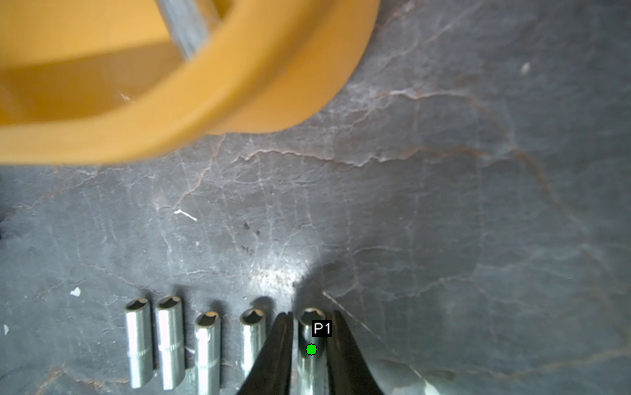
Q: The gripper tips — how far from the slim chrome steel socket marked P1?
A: 0.015 metres
